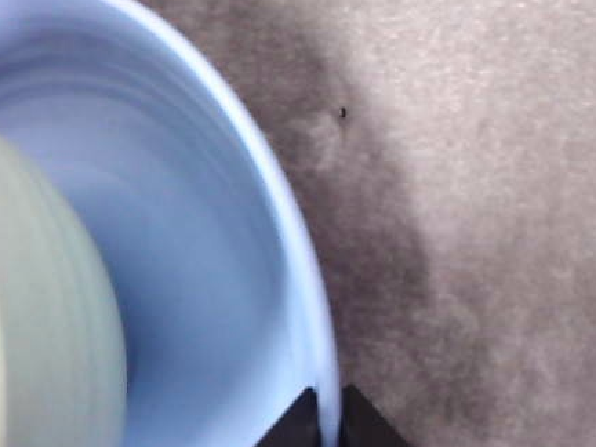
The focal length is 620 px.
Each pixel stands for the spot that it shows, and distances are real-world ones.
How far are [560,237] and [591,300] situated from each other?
0.042 feet

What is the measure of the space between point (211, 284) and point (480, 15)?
0.080 m

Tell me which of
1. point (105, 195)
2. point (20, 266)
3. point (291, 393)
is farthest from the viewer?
point (105, 195)

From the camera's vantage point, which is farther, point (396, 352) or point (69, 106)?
point (69, 106)

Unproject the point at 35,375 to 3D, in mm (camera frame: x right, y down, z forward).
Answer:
(-38, 22, 91)

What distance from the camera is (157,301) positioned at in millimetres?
145

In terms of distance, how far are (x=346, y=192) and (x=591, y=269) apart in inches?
2.08

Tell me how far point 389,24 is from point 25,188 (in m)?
0.082

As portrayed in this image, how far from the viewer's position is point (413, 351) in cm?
12.8

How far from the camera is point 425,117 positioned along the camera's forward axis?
0.434 ft

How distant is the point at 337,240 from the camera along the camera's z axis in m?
0.140

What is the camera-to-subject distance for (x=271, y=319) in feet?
0.420

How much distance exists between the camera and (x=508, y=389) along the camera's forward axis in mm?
118

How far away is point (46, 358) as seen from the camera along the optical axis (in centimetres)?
9.4

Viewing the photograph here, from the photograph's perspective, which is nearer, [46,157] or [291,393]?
[291,393]

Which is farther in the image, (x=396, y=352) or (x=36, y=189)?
(x=396, y=352)

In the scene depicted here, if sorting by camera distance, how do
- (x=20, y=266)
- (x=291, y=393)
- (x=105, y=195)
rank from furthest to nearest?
1. (x=105, y=195)
2. (x=291, y=393)
3. (x=20, y=266)

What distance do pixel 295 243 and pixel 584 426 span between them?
65 millimetres

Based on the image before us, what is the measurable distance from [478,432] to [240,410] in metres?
0.049

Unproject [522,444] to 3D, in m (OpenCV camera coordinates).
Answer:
(0.043, 0.043, 0.116)

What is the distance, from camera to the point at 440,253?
128mm

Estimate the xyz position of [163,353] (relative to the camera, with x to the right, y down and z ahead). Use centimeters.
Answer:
(-3.1, 3.0, 14.3)

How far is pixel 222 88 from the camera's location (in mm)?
112
